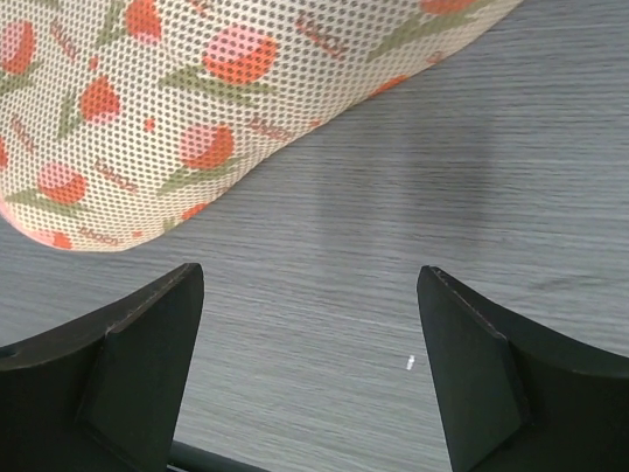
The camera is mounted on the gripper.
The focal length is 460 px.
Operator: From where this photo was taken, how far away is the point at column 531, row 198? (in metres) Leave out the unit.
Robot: 0.195
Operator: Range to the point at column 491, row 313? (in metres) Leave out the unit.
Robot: 0.100
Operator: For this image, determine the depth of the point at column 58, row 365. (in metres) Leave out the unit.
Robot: 0.068
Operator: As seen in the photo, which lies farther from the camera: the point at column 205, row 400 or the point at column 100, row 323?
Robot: point at column 205, row 400
